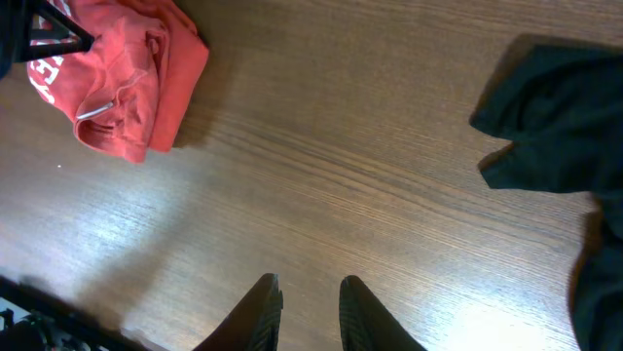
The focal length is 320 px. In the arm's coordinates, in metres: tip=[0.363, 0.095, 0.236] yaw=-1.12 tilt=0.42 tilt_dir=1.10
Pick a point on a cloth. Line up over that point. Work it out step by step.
Cloth: at (120, 86)
Where the gripper would land: (370, 187)
Gap right in the image ≈ -0.255 m
Gap up in the image ≈ 0.101 m
Image right, in the arm's axes = (cos(yaw), sin(yaw)) = (cos(-1.12), sin(-1.12)) = (0.436, -0.900)
Image up, in the arm's axes = (-sin(yaw), cos(yaw)) = (0.900, 0.436)
Move = gap right × image right + gap up × image up = -0.255 × (0.436, -0.900) + 0.101 × (0.900, 0.436) = (-0.020, 0.274) m
Target = tip + move = (0.363, 0.095) + (-0.020, 0.274) = (0.343, 0.369) m
Distance to move = √((-0.020)² + 0.274²) = 0.275 m
Already lined up (within 0.02 m)? 0.275 ≥ 0.02, so no
